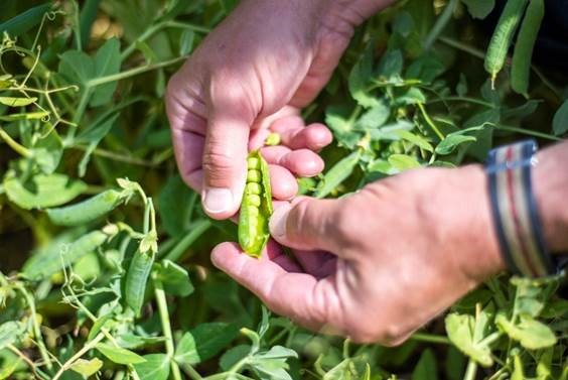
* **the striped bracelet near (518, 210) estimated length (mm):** 68
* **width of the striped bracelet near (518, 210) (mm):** 23
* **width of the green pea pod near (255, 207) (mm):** 18
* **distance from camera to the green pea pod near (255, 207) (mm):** 813
